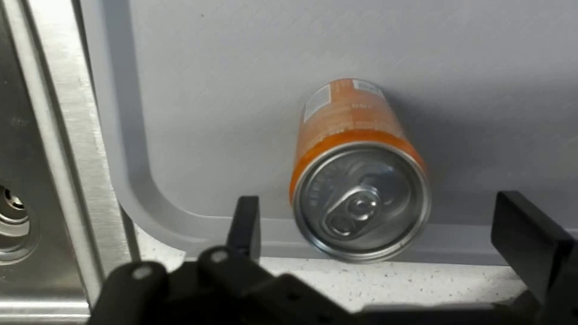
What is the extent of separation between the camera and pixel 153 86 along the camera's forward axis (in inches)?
10.33

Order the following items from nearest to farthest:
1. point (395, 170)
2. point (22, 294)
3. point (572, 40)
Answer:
point (395, 170), point (572, 40), point (22, 294)

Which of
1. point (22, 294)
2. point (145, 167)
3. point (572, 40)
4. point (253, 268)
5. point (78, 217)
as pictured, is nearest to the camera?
point (253, 268)

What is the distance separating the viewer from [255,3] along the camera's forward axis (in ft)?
0.789

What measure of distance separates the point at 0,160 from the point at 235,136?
306mm

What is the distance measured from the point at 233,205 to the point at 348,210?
5.35 inches

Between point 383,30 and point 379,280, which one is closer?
point 383,30

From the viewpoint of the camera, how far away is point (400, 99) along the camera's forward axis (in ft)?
0.839

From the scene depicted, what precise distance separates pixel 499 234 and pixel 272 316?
103 mm

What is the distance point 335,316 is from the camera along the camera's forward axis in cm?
8.3

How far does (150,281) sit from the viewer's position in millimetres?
103

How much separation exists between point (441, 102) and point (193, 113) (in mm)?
149

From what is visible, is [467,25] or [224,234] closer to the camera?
[467,25]

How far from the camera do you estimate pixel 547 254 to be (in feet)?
0.403

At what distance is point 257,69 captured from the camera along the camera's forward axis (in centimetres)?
25.4

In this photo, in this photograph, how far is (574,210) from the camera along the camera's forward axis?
10.90 inches

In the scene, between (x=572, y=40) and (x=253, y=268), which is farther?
(x=572, y=40)

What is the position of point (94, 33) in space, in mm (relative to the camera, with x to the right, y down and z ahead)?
(-106, -71, 240)

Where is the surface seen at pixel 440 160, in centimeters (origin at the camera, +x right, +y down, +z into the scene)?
(9.4, -0.1, 26.9)

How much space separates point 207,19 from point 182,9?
1.5cm

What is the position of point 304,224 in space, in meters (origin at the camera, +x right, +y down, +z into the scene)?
(0.006, 0.025, 0.174)

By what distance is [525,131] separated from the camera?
25.8 centimetres

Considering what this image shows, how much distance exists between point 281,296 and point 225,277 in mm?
18
